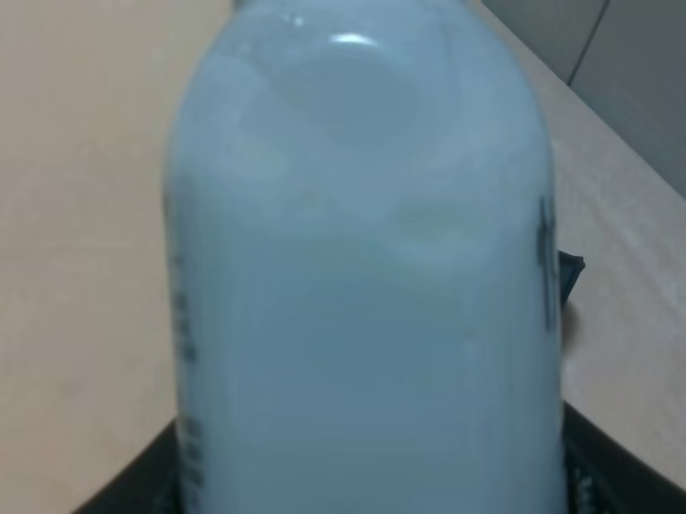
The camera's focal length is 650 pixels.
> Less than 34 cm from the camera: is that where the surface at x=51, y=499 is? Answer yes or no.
Yes.
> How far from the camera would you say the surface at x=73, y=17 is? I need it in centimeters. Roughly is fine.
Roughly 29 cm from the viewpoint.
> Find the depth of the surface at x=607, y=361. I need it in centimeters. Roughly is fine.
Looks like 23 cm.
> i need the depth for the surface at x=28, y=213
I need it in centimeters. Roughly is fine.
24 cm from the camera.
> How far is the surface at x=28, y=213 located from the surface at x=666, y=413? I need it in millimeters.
235 mm or so.
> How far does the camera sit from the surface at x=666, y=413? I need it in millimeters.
Maybe 220 mm.
